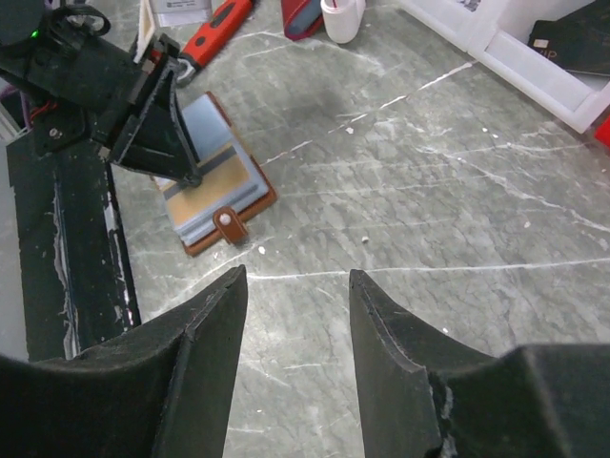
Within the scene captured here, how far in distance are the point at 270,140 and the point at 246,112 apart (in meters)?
0.049

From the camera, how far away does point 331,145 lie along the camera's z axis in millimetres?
400

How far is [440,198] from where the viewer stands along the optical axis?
0.354 meters

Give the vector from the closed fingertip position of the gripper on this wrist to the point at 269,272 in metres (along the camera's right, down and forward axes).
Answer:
(-0.029, 0.021, 0.225)

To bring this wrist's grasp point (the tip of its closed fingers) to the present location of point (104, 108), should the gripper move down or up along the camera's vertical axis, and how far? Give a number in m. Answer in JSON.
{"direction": "up", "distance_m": 0.113}

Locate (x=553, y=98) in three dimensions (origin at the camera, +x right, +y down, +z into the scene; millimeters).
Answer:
(197, -103, 322)

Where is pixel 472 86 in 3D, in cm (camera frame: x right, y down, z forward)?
(15.6, -13.3, 38.1)

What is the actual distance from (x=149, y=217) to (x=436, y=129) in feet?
0.976

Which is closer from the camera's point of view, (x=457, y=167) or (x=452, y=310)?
(x=452, y=310)

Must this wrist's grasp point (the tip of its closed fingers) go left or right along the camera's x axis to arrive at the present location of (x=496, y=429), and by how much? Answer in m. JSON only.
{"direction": "right", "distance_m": 0.021}

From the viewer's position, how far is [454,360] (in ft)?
0.232

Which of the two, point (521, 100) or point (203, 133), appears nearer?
point (521, 100)

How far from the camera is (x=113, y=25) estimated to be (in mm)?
549

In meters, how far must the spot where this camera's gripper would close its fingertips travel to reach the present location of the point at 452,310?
0.215

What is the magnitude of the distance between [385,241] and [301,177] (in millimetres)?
103

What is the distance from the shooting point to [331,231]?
14.63 inches

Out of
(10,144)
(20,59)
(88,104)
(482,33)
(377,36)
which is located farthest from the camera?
(10,144)

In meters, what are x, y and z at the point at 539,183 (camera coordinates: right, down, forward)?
(0.194, -0.037, 0.336)

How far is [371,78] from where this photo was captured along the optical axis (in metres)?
0.413

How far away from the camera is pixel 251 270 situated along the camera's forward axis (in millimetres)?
380

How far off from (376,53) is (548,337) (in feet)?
0.999

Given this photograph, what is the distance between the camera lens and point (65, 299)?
0.419 meters

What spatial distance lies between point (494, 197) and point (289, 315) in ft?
0.655

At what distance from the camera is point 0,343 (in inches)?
16.72

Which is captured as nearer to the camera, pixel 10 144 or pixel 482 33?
pixel 482 33

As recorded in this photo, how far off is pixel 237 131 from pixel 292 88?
73mm

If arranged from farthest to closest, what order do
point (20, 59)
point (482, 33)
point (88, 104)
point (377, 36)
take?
1. point (377, 36)
2. point (482, 33)
3. point (88, 104)
4. point (20, 59)
